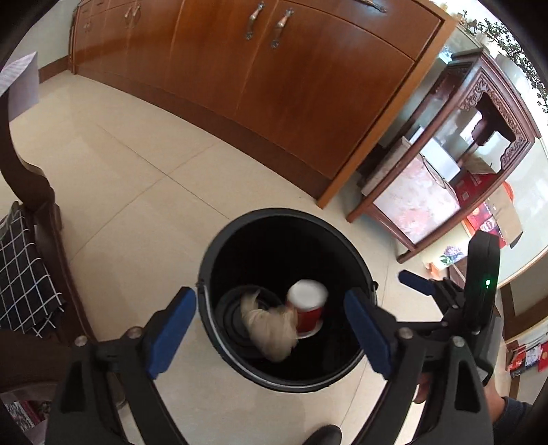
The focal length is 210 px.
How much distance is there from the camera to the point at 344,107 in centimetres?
44.7

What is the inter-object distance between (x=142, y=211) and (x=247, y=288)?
33.4cm

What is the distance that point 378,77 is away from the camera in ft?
1.133

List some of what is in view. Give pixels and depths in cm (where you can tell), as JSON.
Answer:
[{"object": "tiled floor", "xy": [136, 191], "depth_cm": 49.6}, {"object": "red paper cup", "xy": [308, 308]}, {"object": "beige crumpled cloth", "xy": [270, 328]}, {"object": "black bin", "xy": [362, 270], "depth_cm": 28.9}, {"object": "wooden cabinet", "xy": [291, 85], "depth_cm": 46.8}]

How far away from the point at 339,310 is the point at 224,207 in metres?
0.399

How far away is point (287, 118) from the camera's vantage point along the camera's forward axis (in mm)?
550

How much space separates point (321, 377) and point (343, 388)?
1.095 ft

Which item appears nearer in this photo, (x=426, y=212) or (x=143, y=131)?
(x=426, y=212)

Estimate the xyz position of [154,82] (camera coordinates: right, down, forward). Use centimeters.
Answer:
(-49.0, -65.6, 63.3)

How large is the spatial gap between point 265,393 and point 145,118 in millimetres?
1010

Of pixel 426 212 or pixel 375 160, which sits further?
pixel 375 160

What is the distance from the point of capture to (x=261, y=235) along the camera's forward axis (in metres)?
0.313

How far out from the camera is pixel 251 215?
272 millimetres

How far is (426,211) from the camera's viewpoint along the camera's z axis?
547mm

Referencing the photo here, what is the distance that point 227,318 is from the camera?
0.389 m

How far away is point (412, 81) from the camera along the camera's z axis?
11.91 inches

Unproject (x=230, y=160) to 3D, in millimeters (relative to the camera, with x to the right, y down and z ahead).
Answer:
(-128, -247, 676)
